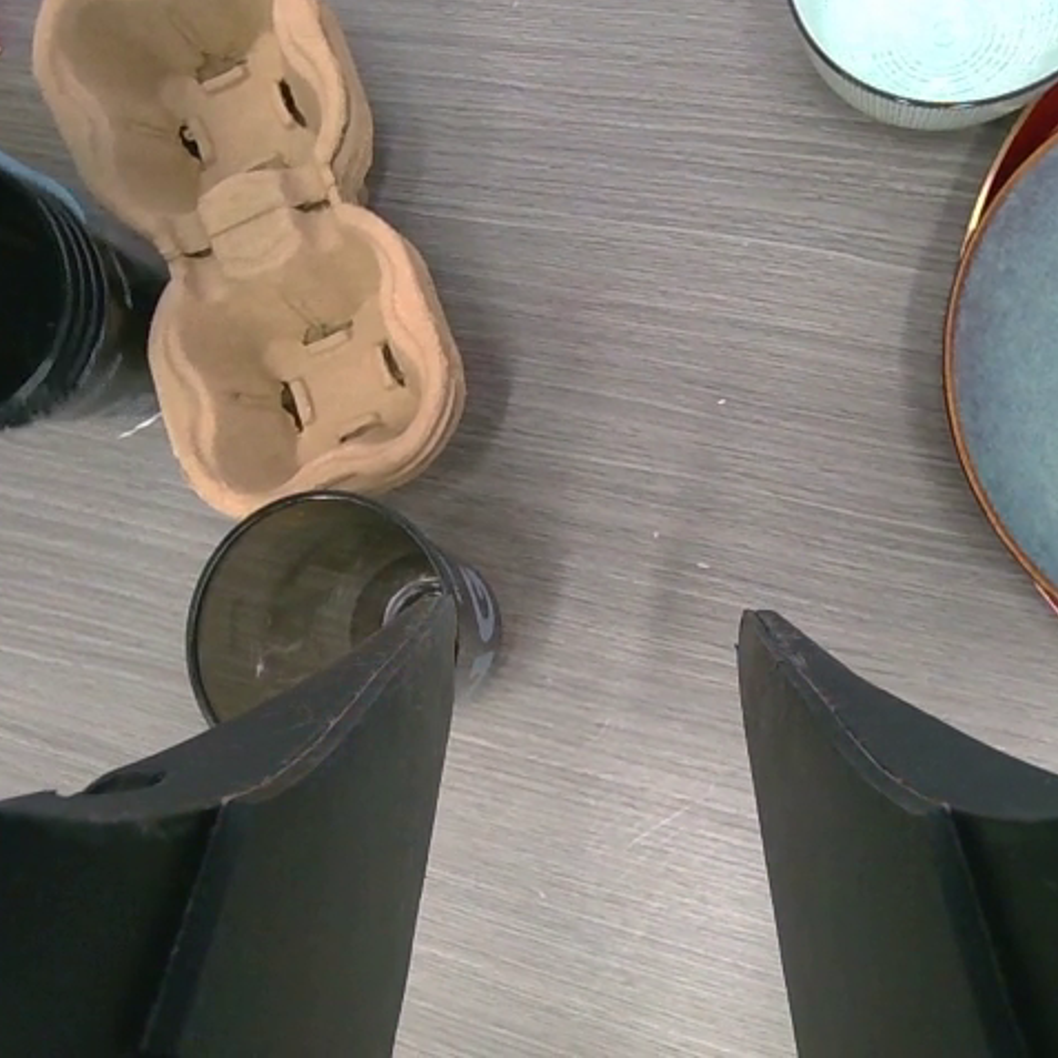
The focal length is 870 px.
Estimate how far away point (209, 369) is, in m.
0.318
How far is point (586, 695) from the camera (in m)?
0.338
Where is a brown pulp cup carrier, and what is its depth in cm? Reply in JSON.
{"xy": [214, 120], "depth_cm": 35.0}
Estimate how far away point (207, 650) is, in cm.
27.1
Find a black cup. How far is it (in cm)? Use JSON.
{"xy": [21, 313], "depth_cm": 31.6}
